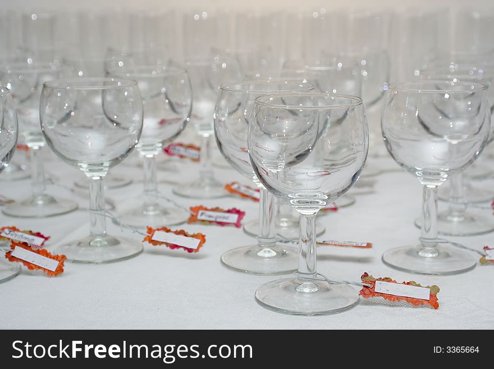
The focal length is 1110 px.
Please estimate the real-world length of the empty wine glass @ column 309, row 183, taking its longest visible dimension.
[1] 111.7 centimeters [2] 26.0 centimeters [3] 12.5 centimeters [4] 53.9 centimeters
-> 3
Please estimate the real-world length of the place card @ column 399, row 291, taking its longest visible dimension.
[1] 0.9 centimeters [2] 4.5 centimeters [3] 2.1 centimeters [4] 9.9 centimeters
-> 2
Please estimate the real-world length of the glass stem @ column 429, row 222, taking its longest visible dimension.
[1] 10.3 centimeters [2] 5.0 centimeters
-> 2
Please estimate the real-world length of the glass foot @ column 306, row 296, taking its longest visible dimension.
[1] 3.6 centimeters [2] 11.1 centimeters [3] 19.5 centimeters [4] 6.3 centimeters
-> 4
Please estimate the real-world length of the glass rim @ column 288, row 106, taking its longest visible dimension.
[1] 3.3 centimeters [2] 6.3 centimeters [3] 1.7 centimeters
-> 2
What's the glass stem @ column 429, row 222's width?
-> 1.0 centimeters.
